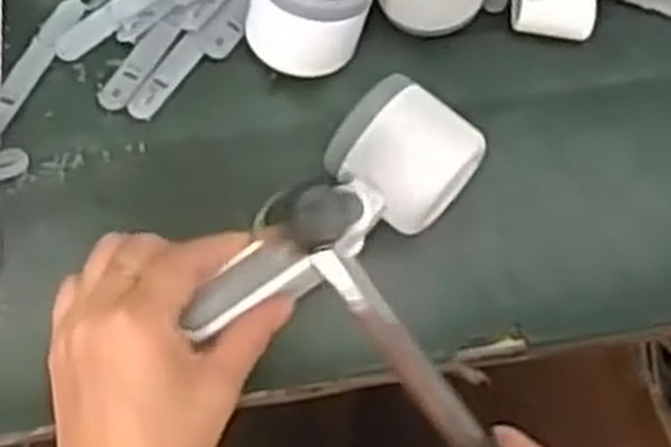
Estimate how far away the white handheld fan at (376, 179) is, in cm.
47.3
